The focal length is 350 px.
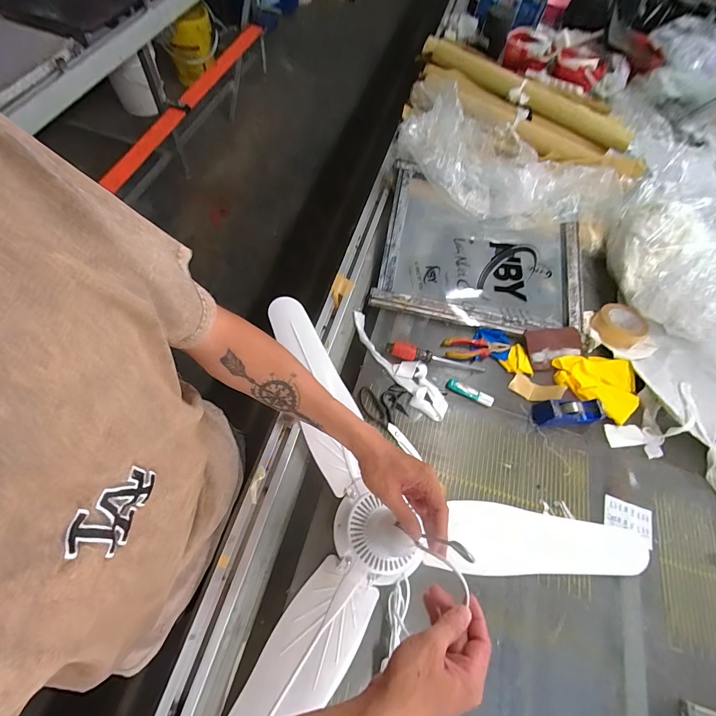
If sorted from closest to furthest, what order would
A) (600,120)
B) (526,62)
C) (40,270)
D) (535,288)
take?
1. (40,270)
2. (535,288)
3. (600,120)
4. (526,62)

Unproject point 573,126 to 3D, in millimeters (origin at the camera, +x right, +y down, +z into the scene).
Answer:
(651, -699, 1063)

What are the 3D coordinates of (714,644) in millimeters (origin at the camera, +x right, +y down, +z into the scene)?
(629, 505, 621)

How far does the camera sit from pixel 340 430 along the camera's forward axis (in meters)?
0.444

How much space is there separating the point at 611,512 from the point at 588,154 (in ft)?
3.344

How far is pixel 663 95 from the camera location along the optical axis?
4.018ft

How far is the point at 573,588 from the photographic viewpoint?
2.077 feet

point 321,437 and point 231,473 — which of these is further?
point 321,437

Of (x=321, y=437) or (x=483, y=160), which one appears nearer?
(x=321, y=437)

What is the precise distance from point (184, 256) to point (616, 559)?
0.868 metres

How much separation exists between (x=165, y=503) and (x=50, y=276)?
22.0cm

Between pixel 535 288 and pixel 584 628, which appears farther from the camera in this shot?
pixel 535 288

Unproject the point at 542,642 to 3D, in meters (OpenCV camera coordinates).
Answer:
(0.311, 0.480, 0.593)

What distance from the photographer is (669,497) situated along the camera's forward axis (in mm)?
725

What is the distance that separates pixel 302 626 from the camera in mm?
558

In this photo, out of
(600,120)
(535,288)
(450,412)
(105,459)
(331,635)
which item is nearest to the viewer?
(105,459)

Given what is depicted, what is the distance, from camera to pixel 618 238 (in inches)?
35.54

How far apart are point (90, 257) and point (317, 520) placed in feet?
1.808

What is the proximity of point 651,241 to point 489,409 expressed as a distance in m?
0.554

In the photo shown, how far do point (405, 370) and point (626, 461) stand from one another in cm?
50.8

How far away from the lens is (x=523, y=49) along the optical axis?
4.076 ft

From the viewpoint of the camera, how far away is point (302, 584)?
596 mm

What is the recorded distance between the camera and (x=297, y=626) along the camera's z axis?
1.838 feet
